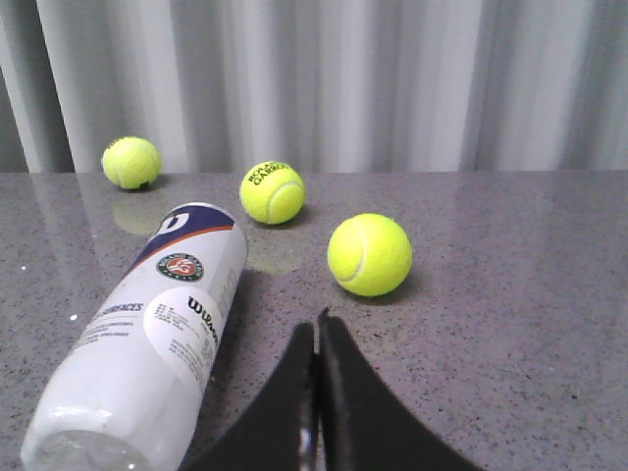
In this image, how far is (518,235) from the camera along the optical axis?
46.9cm

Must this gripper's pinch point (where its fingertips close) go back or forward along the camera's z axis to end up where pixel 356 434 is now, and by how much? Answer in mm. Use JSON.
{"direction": "back", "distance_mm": 48}

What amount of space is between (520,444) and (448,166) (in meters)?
0.455

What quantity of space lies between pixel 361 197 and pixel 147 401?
39.4cm

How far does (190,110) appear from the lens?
632 millimetres

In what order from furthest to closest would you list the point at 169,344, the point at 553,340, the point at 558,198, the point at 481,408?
1. the point at 558,198
2. the point at 553,340
3. the point at 481,408
4. the point at 169,344

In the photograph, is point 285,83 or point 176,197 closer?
point 176,197

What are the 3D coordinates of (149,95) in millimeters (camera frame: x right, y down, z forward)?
(-219, -169, 630)

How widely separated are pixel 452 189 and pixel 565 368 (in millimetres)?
316

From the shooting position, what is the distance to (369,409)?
76 mm

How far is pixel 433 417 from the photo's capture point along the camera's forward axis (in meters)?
0.267

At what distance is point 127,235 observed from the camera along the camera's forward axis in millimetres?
487

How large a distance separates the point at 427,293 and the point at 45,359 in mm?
274

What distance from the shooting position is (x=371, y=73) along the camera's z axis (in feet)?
2.007

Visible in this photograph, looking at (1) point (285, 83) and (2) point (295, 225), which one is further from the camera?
(1) point (285, 83)

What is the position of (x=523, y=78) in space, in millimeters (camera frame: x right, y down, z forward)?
(264, -188, 623)

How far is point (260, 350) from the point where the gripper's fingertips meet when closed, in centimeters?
21.5

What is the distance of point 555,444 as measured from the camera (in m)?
0.250

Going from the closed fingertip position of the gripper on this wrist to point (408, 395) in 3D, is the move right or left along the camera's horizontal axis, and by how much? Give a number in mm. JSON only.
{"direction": "right", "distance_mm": 52}

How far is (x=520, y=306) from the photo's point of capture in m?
0.361

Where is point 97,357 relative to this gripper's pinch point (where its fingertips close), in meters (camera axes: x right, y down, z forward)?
(-0.100, 0.028, 0.102)

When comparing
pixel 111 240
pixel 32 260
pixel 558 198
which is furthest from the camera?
pixel 558 198

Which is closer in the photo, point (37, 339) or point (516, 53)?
point (37, 339)

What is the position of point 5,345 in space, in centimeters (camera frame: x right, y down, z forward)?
(-21.5, 8.3, 33.4)

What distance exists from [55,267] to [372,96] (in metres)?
0.413

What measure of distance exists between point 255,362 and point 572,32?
56.3cm

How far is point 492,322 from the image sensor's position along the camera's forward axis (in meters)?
0.344
